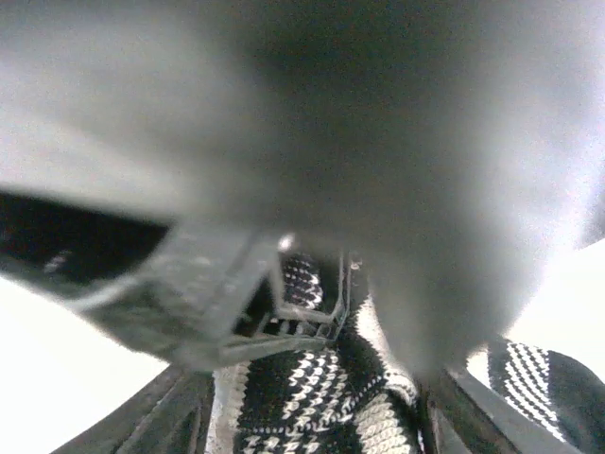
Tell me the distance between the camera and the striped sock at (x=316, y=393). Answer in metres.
0.10 m.
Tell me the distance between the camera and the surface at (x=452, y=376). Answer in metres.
0.07 m.
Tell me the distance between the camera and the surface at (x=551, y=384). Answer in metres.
0.16 m.
